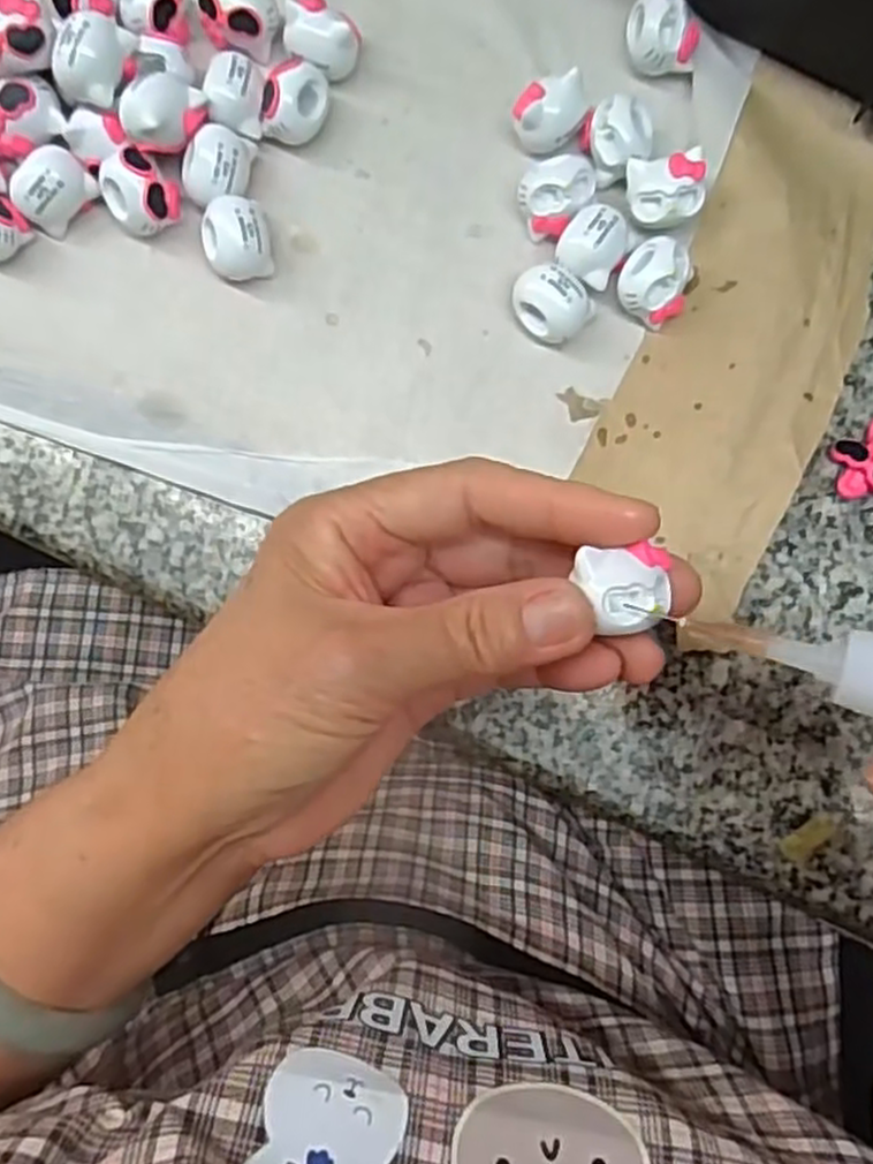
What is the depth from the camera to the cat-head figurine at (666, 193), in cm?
28.2
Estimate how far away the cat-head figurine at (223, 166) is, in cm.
28.6
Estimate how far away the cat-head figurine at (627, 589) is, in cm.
19.9
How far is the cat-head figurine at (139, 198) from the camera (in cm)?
28.6
